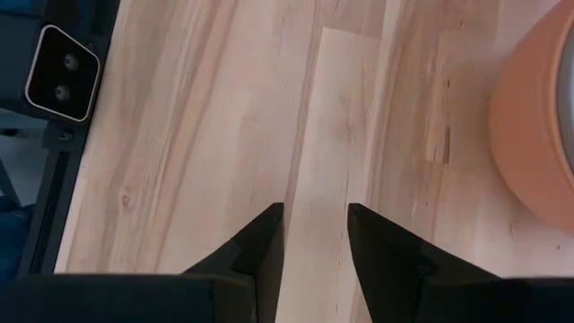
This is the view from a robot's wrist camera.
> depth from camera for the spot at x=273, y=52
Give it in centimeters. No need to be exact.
20 cm
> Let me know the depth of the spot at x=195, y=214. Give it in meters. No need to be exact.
0.19 m
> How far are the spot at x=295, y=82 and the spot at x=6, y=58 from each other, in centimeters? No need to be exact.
15 cm
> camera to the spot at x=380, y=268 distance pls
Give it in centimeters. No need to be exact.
8 cm
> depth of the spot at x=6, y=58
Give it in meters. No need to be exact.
0.14 m
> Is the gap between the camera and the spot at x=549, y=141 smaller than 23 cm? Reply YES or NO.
YES
